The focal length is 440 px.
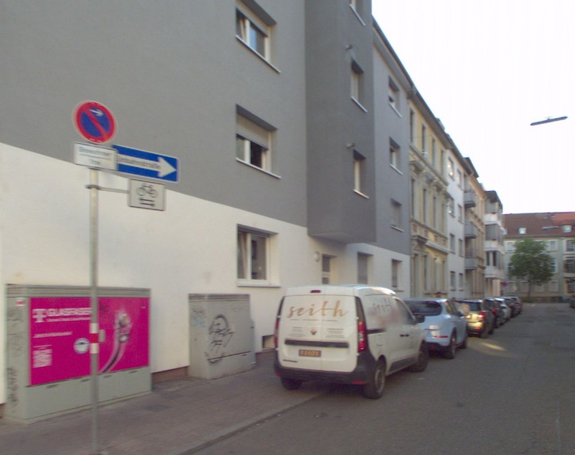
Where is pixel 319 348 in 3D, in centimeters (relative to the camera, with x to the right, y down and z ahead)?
(49, 182, 657)

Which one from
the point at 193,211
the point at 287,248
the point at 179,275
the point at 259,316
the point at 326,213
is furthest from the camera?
the point at 326,213

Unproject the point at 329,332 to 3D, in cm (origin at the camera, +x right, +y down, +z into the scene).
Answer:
(64, 158, 660)

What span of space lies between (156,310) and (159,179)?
10.6 ft

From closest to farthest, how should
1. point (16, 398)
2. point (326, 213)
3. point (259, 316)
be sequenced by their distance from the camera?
point (16, 398)
point (259, 316)
point (326, 213)

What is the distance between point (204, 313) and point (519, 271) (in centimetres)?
8043

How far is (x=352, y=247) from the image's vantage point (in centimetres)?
1560

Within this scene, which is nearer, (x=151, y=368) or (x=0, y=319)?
(x=0, y=319)

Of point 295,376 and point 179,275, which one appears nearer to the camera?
point 295,376

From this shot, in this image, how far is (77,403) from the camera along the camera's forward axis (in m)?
5.54

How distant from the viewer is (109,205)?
6968mm

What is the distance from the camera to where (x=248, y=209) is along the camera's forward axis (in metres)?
10.3

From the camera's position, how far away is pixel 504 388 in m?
7.03

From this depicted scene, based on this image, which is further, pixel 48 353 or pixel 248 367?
pixel 248 367

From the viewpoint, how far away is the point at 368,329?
6.57m

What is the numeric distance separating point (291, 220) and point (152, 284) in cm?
520

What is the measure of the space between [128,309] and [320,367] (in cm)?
304

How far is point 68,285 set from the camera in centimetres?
578

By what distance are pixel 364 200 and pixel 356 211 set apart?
0.75m

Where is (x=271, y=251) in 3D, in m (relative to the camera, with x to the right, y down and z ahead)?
(-0.41, 0.63, 11.44)

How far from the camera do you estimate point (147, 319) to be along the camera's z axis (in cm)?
681

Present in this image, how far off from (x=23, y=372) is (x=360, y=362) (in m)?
4.46

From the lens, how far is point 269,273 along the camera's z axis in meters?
11.3
